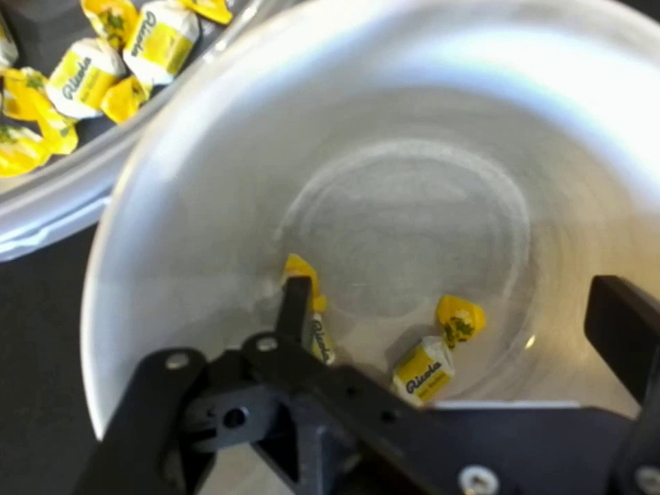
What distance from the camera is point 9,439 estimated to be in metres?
0.193

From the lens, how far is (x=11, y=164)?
16.2 centimetres

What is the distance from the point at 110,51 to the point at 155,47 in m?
0.015

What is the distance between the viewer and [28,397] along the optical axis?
19.0 centimetres

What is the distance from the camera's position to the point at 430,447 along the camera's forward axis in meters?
0.074

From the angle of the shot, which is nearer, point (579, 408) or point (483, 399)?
point (579, 408)

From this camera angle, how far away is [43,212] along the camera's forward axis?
147mm

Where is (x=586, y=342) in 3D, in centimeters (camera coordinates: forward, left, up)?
(16.3, -8.5, -3.1)

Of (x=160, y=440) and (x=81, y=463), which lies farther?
(x=81, y=463)

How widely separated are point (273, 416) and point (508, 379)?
98 millimetres

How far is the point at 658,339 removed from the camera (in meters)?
0.119

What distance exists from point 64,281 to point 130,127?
0.210 ft

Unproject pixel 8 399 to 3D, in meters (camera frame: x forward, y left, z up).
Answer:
(0.190, 0.116, -0.055)

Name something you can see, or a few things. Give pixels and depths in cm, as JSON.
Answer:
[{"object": "bowl", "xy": [410, 213], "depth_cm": 17.5}]

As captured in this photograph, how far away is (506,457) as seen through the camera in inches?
3.14

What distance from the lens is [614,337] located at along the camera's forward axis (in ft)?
0.450

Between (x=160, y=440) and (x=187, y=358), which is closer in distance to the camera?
(x=160, y=440)

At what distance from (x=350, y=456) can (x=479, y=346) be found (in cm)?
11.1
